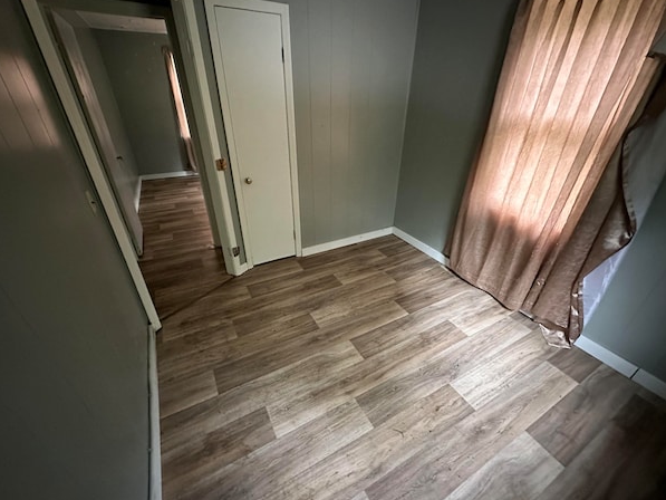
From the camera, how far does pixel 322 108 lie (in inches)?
94.8

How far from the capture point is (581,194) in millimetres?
1637

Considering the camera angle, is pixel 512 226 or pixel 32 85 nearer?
pixel 32 85

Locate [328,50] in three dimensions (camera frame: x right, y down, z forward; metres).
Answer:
(-0.03, -1.59, 2.24)

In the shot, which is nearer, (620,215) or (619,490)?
(619,490)

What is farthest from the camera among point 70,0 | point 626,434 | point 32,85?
point 70,0

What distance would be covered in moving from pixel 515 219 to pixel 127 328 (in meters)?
2.54

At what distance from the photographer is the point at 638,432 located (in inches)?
56.3

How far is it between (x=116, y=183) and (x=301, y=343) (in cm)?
224

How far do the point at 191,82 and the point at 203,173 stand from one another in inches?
38.8

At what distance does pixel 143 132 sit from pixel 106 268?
4971 mm

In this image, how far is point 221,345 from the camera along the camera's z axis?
189 centimetres

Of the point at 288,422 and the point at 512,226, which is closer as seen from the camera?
the point at 288,422

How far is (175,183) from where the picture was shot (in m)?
5.21

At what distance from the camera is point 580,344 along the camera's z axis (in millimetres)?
1875

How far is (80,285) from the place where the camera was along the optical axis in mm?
1033

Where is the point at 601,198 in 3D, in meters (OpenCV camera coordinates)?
(1.48, -0.29, 1.53)

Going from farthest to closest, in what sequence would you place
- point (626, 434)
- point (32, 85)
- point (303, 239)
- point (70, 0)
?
point (303, 239), point (70, 0), point (626, 434), point (32, 85)

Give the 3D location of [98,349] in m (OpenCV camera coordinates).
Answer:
(-0.87, 0.37, 1.03)

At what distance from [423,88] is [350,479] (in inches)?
115

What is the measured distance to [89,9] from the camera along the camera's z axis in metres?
1.79

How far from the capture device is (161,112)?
17.0ft

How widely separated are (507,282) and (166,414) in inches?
95.1
